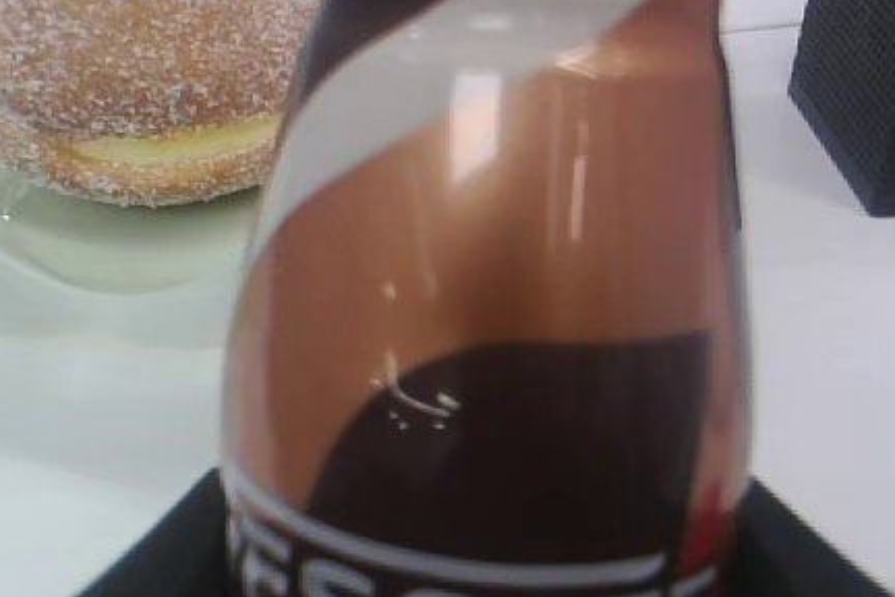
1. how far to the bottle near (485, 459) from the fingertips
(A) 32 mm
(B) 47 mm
B
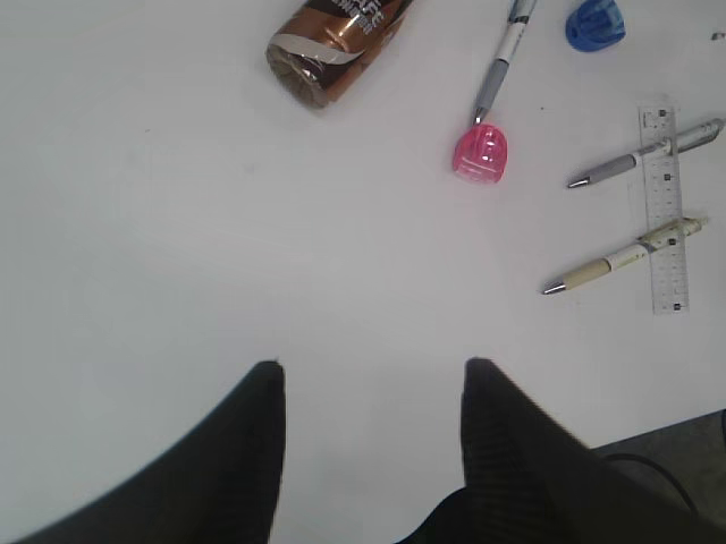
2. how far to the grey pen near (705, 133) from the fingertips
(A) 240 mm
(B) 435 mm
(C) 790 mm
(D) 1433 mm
B
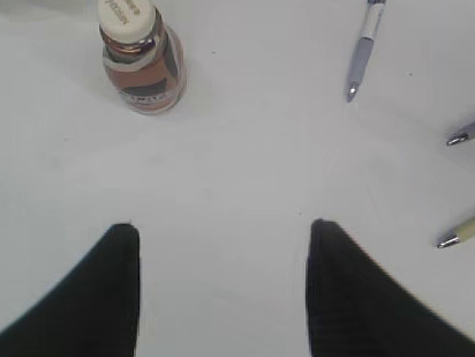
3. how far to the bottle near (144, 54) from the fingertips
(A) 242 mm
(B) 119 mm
A
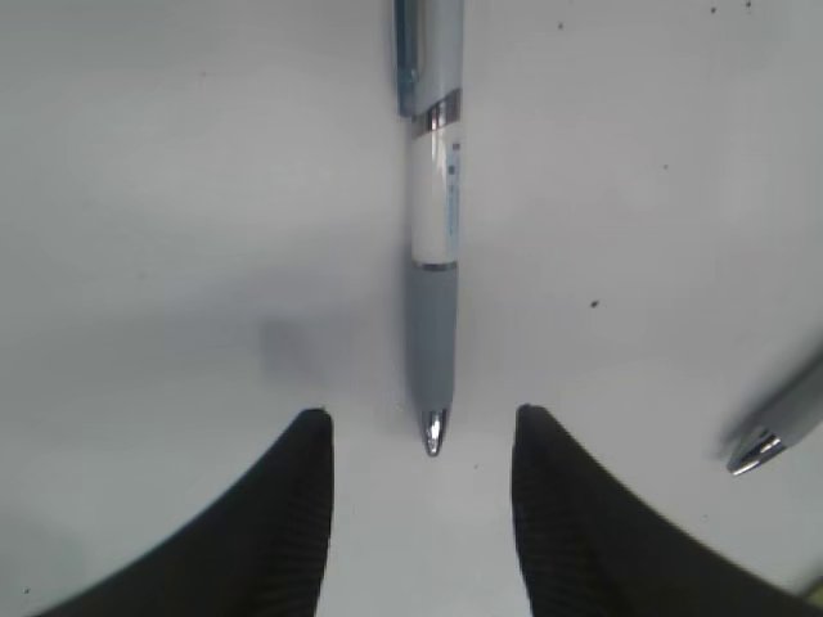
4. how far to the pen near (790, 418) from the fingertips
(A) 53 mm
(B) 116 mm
B
